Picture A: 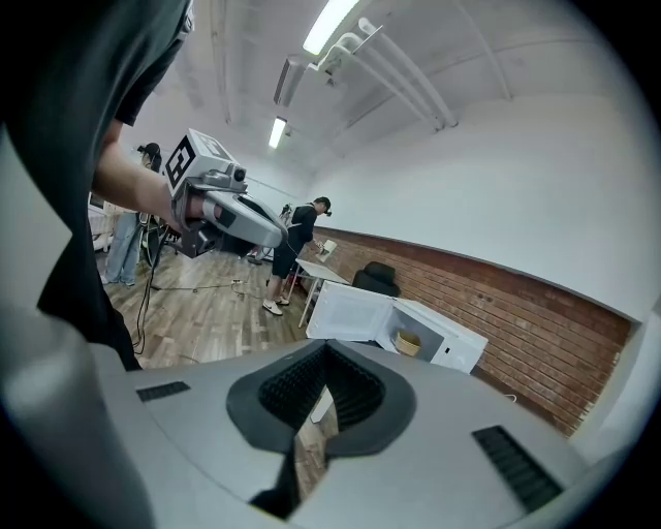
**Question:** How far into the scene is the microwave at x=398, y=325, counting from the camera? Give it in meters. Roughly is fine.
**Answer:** The depth of the microwave at x=398, y=325 is 0.8 m.

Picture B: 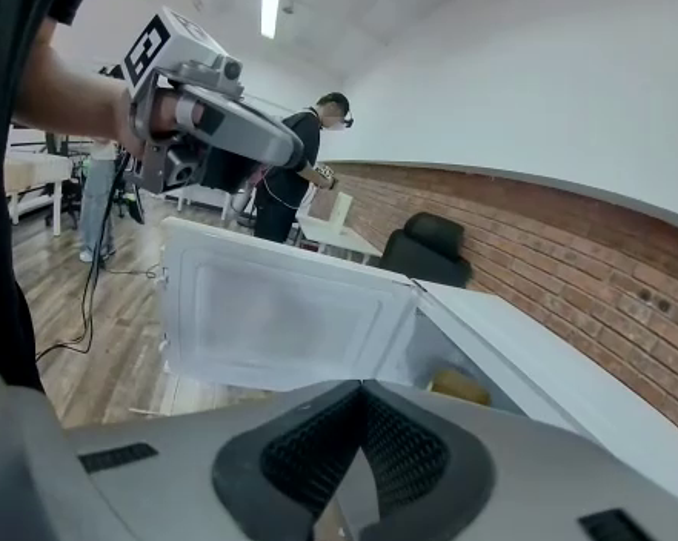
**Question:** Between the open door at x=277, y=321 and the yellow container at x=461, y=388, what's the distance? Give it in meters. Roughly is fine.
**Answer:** The straight-line distance between the open door at x=277, y=321 and the yellow container at x=461, y=388 is 0.4 m.

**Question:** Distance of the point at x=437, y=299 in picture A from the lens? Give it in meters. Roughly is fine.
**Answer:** Along the camera's viewing axis, the point at x=437, y=299 in picture A is 1.1 m out.

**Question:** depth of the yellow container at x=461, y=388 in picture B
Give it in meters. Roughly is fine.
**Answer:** From where the picture was taken, the yellow container at x=461, y=388 in picture B is about 0.4 m away.

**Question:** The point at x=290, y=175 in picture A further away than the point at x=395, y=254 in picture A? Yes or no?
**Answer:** Yes.

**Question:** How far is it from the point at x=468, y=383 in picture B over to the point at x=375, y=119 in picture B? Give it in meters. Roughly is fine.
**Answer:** The distance separating the point at x=468, y=383 in picture B and the point at x=375, y=119 in picture B is roughly 2.3 m.

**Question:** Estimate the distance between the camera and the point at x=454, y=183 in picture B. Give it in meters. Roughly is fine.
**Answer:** The point at x=454, y=183 in picture B has a depth from the camera of 1.2 m.

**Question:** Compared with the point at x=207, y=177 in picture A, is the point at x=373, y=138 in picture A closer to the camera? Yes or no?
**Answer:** No.

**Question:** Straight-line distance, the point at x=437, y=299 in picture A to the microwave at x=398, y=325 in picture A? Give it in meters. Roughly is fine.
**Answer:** distance from the point at x=437, y=299 in picture A to the microwave at x=398, y=325 in picture A is roughly 0.6 m

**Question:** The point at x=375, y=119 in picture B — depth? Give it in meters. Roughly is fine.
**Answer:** The camera sees the point at x=375, y=119 in picture B at a depth of 2.0 m.

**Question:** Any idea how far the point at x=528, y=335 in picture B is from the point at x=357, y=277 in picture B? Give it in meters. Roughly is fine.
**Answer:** The point at x=528, y=335 in picture B and the point at x=357, y=277 in picture B are 0.3 m apart.

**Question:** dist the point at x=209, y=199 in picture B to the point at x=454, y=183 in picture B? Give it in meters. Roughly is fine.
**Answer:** Straight-line distance, the point at x=209, y=199 in picture B to the point at x=454, y=183 in picture B: 3.6 m.

